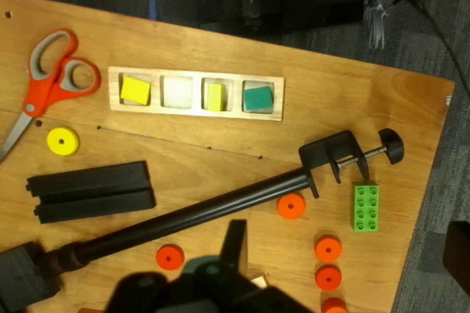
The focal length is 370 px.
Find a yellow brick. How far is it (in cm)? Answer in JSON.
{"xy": [136, 89], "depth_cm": 45.5}
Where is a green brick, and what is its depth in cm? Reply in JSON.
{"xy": [365, 191], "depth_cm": 48.2}
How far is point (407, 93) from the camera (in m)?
0.472
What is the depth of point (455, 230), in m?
0.152
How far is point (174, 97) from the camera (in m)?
0.467
